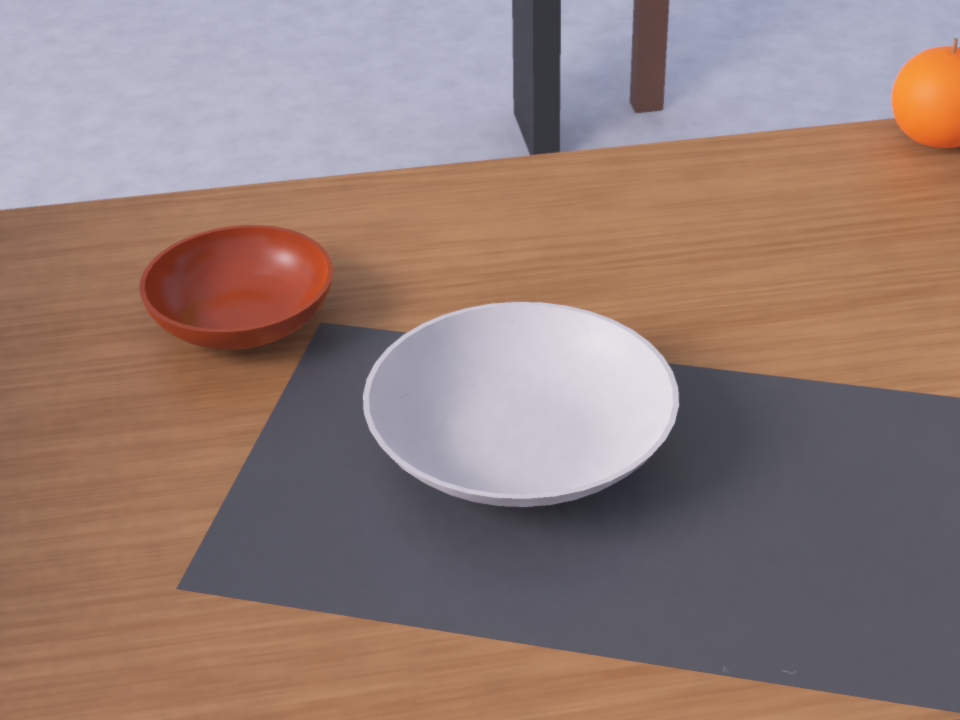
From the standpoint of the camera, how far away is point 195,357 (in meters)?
0.85

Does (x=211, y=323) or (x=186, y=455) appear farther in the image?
(x=211, y=323)

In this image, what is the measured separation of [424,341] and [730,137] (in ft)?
1.13

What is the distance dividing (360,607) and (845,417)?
0.28 metres

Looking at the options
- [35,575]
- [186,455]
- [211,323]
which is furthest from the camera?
[211,323]

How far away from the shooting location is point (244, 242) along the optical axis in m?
0.90

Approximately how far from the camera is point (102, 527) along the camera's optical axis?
0.73 m

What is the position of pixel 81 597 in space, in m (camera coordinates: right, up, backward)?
(-0.189, -0.113, -0.697)

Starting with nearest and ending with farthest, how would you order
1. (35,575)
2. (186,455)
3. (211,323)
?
(35,575), (186,455), (211,323)

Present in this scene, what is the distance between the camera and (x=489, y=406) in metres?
0.80

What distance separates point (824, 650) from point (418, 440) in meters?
0.23

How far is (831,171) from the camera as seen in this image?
1.00 m

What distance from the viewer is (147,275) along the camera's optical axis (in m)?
0.86

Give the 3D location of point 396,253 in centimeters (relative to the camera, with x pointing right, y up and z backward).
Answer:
(-5.3, 6.7, -92.9)

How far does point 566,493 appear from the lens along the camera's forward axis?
696mm

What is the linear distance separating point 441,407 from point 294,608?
155mm

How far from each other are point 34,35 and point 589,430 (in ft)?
9.56

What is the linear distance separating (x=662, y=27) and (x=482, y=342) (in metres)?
2.19

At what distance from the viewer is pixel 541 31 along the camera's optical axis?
2.67 m

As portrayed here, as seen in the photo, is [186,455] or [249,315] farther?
[249,315]

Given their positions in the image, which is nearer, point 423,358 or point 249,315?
point 423,358

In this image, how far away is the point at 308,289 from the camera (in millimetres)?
880

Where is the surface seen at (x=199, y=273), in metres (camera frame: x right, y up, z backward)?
(-0.171, 0.053, -0.894)
